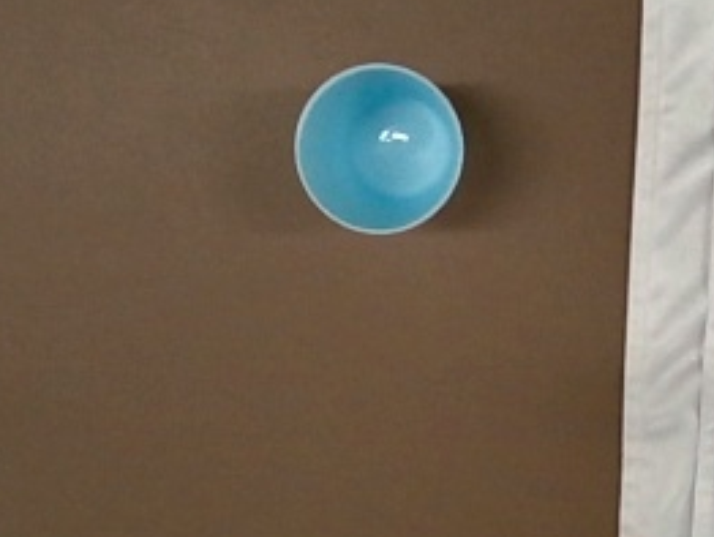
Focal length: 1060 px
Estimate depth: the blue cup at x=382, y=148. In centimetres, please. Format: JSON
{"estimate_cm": 55.3}
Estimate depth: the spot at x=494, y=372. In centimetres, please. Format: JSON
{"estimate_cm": 57.1}
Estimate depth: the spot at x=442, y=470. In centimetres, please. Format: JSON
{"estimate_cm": 58.2}
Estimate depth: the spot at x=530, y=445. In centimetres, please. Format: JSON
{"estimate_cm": 57.2}
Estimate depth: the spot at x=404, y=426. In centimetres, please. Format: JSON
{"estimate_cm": 58.3}
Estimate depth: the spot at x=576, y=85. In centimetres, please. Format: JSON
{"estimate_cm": 54.7}
